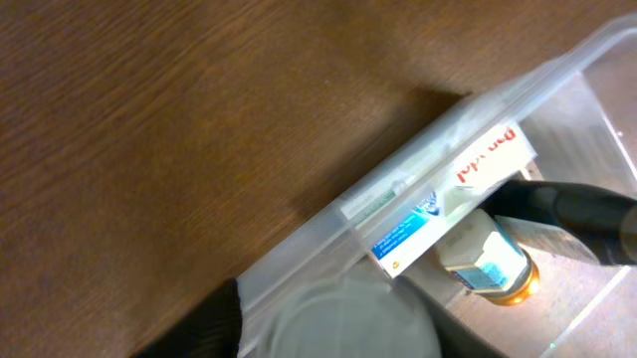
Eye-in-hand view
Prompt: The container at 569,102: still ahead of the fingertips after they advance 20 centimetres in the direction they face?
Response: No

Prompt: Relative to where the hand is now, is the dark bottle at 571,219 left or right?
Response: Right

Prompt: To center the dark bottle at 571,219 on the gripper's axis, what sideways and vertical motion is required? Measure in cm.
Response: 13.4 centimetres right and 2.1 centimetres down

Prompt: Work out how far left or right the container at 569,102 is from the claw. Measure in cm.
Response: 13.7 centimetres right

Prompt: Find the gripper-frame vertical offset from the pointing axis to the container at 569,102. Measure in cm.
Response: 3.3 centimetres up

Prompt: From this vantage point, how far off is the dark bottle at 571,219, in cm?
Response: 17.0 centimetres

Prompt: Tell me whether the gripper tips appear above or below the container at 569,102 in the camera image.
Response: Below

